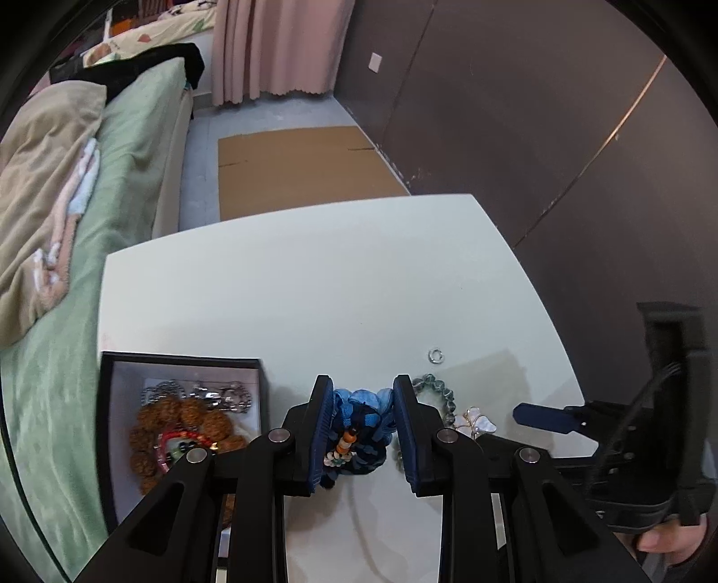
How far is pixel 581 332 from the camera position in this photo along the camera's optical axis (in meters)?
0.501

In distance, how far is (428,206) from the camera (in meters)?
0.298

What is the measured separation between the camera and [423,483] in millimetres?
66

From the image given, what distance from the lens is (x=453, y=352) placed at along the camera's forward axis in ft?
0.739

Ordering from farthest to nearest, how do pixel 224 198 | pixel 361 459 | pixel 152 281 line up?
pixel 224 198
pixel 152 281
pixel 361 459

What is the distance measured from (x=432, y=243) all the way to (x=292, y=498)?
261mm

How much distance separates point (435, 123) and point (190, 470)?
3.305 feet

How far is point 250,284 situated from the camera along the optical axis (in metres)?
0.211

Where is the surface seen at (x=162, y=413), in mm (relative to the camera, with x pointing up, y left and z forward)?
(-63, 123, 130)

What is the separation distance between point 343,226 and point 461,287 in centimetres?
12.8

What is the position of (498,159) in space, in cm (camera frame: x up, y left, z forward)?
(40.8, -36.8, 59.0)

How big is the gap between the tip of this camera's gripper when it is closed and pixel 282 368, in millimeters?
82

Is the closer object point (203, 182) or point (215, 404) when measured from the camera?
point (215, 404)

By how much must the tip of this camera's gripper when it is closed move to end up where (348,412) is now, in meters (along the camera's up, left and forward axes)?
(-0.009, 0.005, -0.015)

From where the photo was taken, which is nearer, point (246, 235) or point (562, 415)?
point (562, 415)

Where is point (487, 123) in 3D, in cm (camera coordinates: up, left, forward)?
(51.6, -34.6, 56.9)

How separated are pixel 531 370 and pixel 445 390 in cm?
10.7

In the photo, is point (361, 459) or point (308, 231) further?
point (308, 231)

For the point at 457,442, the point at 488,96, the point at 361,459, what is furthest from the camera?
the point at 488,96

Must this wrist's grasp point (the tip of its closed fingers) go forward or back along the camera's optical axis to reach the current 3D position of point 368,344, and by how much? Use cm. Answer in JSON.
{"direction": "forward", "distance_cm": 8.2}

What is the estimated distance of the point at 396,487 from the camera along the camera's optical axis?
0.168 metres

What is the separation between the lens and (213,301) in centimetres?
19.8

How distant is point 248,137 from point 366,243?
1.142m

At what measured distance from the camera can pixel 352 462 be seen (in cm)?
12.6

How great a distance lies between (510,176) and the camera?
0.580 meters

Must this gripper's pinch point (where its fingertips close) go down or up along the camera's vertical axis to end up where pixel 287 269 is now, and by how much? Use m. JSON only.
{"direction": "up", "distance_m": 0.071}

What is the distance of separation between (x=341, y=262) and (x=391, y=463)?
0.169 meters
